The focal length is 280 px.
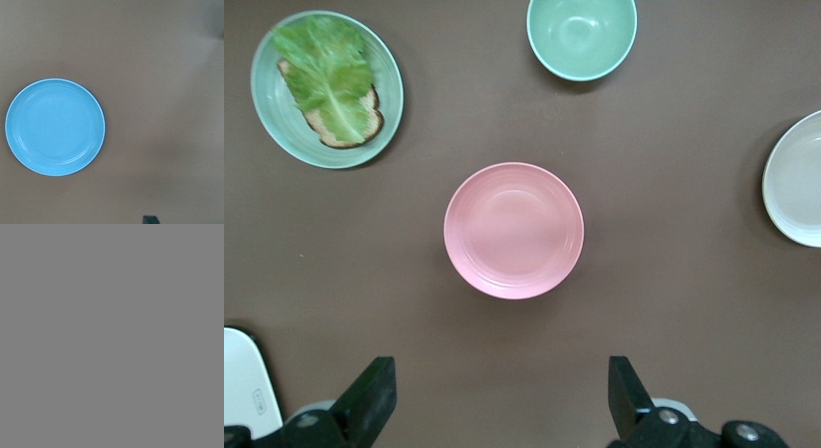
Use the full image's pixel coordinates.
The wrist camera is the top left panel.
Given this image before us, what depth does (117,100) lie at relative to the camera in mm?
575

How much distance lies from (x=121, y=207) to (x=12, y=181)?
0.807ft

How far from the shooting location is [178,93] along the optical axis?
0.587 meters

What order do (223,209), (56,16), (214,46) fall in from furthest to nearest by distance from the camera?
(223,209), (214,46), (56,16)

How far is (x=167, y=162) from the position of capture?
60.5 centimetres

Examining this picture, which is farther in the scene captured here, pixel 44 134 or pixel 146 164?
pixel 146 164

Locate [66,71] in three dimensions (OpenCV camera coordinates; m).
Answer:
(-0.093, -0.080, 0.554)

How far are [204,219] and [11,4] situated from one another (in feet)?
2.004

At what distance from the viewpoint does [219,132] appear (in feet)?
1.995

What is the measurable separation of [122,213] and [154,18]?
41.4 cm

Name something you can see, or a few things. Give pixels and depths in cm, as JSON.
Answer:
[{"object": "blue plate", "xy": [55, 127], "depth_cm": 56.4}]

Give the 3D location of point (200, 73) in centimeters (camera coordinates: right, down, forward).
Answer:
(17.8, -7.8, 58.6)

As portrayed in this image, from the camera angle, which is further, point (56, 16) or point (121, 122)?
point (121, 122)

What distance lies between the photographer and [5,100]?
1.799 feet

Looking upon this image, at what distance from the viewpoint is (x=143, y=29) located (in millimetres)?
560

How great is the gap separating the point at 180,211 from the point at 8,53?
19.65 inches

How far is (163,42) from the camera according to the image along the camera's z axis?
56.8 cm

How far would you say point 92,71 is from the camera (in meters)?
0.560
